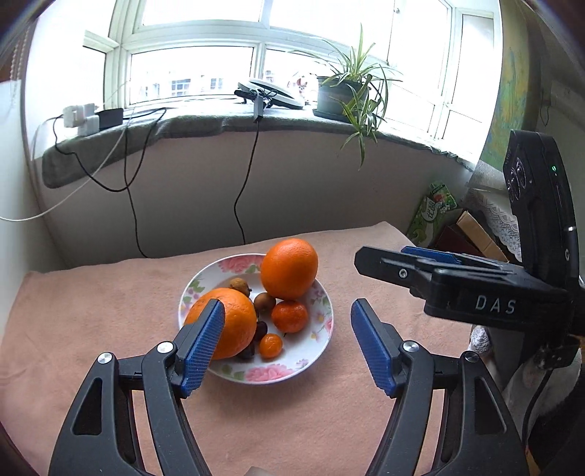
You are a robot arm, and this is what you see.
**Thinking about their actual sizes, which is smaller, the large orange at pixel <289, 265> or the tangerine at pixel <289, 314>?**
the tangerine

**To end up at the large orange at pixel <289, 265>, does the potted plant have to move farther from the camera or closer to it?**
closer

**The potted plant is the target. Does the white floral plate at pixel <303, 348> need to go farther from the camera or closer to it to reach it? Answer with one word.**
farther

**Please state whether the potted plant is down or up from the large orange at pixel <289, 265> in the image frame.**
up

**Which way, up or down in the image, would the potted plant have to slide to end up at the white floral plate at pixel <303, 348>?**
down

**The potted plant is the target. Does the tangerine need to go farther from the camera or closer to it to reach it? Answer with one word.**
farther

